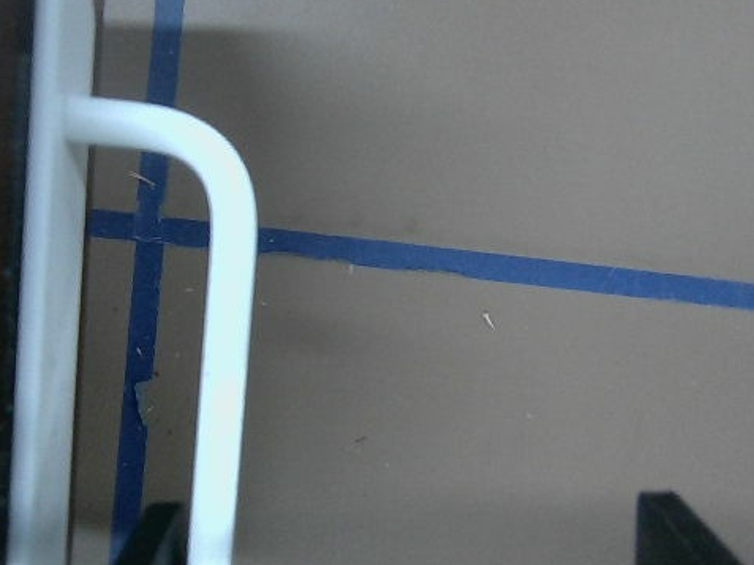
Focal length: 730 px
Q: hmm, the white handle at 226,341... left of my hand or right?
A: left
